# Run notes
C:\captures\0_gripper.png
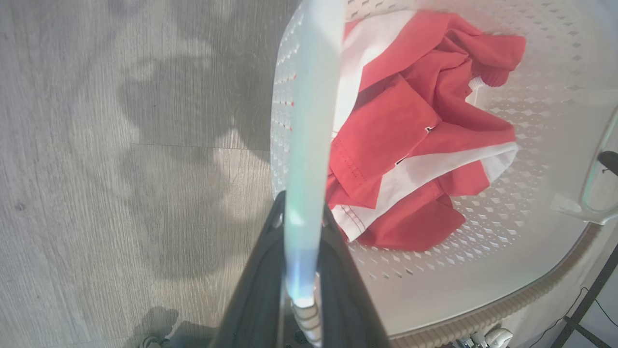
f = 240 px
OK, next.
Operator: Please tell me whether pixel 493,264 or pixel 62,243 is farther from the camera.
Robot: pixel 62,243
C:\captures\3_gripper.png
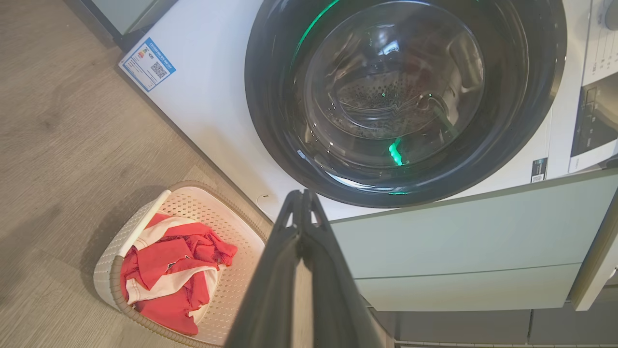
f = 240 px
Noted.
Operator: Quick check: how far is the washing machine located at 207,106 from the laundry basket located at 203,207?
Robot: 8.2 inches
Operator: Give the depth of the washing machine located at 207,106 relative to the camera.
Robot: 19.3 inches
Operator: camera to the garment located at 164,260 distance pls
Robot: 16.3 inches
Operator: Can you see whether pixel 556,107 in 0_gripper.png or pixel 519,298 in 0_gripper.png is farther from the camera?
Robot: pixel 556,107 in 0_gripper.png
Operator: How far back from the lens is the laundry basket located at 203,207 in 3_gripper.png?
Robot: 18.9 inches
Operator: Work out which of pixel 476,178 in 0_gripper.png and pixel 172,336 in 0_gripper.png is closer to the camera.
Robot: pixel 476,178 in 0_gripper.png
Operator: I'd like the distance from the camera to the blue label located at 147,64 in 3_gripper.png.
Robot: 17.7 inches
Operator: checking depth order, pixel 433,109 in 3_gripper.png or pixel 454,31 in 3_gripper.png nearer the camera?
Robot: pixel 454,31 in 3_gripper.png
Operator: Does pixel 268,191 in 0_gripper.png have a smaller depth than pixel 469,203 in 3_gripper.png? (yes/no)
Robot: yes
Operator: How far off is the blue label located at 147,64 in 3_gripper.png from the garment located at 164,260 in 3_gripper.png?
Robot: 14.6 inches
